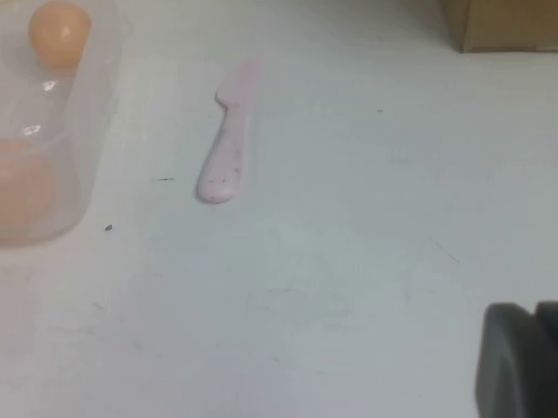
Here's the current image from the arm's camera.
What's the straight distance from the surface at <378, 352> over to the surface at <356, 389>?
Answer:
2.1 centimeters.
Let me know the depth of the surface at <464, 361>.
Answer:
26.5 centimeters.
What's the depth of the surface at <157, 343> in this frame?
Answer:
27.9 centimeters.
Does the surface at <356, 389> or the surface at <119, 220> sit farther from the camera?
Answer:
The surface at <119, 220>.
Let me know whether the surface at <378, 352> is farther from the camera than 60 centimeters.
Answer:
No.
